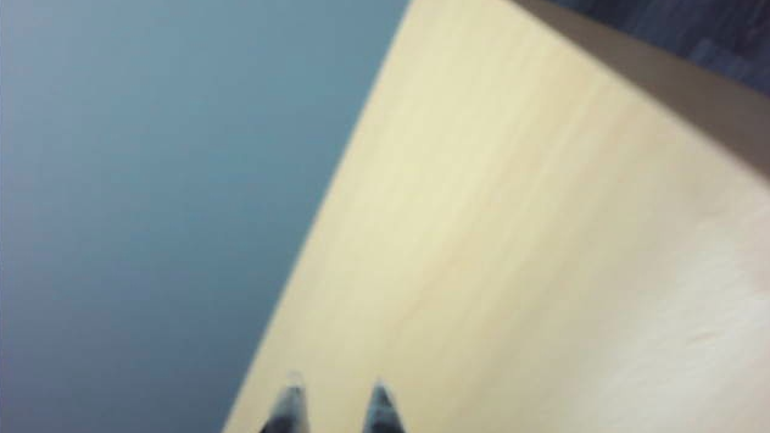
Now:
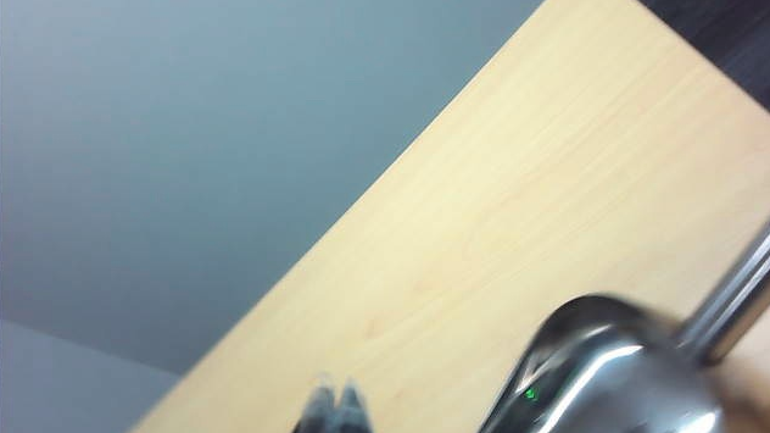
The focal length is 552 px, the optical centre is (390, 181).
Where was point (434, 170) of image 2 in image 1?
[345, 260]
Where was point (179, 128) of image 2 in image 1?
[129, 233]
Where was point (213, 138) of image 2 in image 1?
[168, 231]
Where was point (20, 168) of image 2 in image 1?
out of view
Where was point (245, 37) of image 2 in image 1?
[161, 120]
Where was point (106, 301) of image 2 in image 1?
[123, 425]
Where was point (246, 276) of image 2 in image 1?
[256, 351]
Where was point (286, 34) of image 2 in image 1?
[203, 103]
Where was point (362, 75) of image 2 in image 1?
[297, 116]
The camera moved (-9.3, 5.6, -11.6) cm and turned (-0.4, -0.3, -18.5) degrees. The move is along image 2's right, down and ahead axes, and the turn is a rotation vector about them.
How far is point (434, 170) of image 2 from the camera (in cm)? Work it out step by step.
In image 1: (345, 260)
Lens distortion: small
With the camera's turn undone = (345, 260) rotated by (0.4, 0.3, 18.5) degrees = (326, 238)
Parallax in x = 326 - 434 = -108 px
Pixels from centre = 326 - 390 = -64 px
Depth = (focal length * move right - pixels from centre * move ahead) / parallax = (552 * (-9.3) - (-64) * (-11.6)) / (-108) = (-5133.6 - 742.4) / (-108) = -5876 / (-108) = 54.4 cm
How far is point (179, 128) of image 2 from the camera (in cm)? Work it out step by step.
In image 1: (129, 233)
Lens distortion: small
With the camera's turn undone = (129, 233) rotated by (0.4, 0.3, 18.5) degrees = (130, 144)
Parallax in x = 130 - 179 = -49 px
Pixels from centre = 130 - 390 = -260 px
Depth = (focal length * move right - pixels from centre * move ahead) / parallax = (552 * (-9.3) - (-260) * (-11.6)) / (-49) = (-5133.6 - 3016) / (-49) = -8149.6 / (-49) = 166.3 cm
